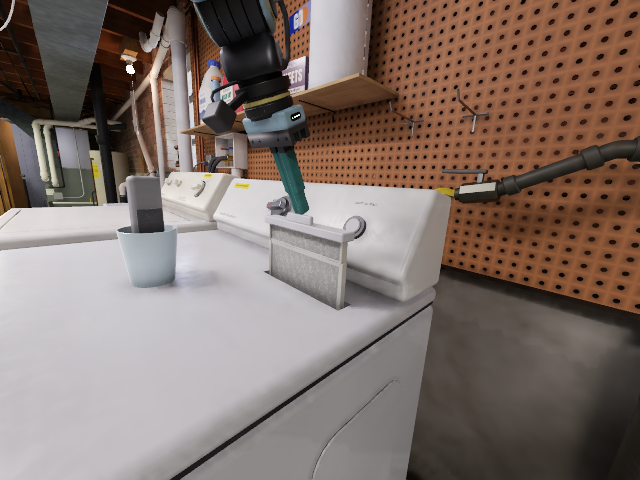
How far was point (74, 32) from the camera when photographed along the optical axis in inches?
62.70

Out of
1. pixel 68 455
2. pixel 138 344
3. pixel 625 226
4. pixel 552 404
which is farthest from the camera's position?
pixel 552 404

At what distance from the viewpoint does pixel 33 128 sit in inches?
151.23

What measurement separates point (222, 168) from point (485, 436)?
1.530 m

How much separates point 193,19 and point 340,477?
2.151m

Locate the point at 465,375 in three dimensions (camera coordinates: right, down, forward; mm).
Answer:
(427, 398, 749)

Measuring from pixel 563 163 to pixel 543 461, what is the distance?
0.733m

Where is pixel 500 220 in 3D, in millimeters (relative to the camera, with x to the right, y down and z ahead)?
(394, -43, 557)

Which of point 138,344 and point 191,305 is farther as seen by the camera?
point 191,305

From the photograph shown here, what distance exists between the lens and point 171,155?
8.673 ft

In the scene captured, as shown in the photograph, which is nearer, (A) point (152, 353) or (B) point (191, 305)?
(A) point (152, 353)

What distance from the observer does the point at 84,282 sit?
1.367 feet

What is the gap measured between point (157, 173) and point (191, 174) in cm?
217.4

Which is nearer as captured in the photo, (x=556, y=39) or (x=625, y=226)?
(x=625, y=226)

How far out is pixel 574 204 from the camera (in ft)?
1.548

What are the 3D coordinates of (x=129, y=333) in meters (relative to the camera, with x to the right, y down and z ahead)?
(-0.217, 0.107, 0.291)

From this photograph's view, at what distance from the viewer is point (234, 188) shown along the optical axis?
2.751 ft

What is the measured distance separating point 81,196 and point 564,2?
6042 millimetres

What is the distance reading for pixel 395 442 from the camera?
471 mm

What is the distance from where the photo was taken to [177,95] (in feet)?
5.392

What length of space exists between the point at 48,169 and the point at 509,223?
237.98 inches

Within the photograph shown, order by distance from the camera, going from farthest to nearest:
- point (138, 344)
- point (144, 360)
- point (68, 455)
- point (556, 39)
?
point (556, 39) → point (138, 344) → point (144, 360) → point (68, 455)

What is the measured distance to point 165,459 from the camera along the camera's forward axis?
0.170 m
